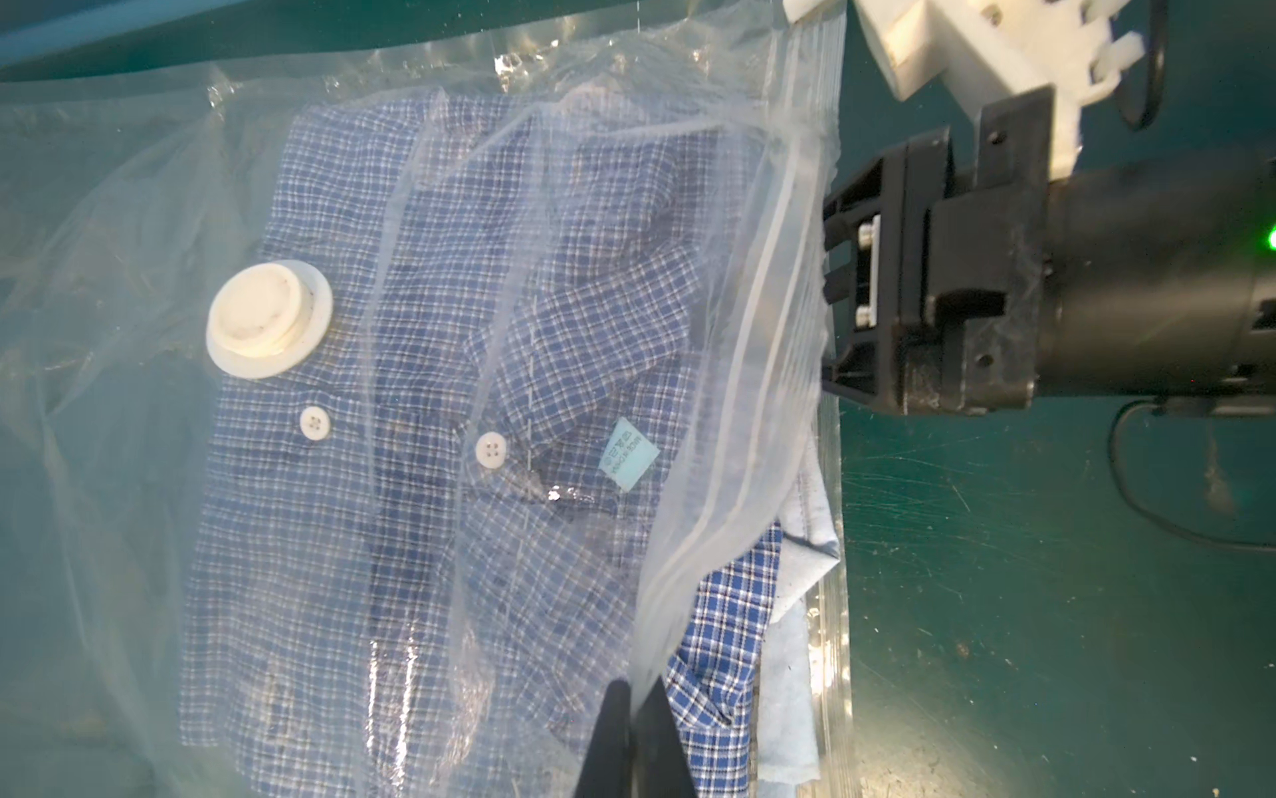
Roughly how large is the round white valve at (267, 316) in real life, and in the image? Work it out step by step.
Actual size ≈ 5.3 cm
Edge pixels: (256, 264), (281, 373)
Size in the image = √((281 − 256)² + (373 − 264)²) = 112 px
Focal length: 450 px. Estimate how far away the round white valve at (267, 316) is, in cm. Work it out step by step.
Depth = focal length × actual size ÷ size in the image = 450 × 5.3 ÷ 112 = 21.3 cm
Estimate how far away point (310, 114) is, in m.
0.28
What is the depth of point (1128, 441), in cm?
21.0
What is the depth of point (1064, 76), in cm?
12.1
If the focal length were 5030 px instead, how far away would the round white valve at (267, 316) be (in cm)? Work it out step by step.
Depth = focal length × actual size ÷ size in the image = 5030 × 5.3 ÷ 112 = 238.0 cm
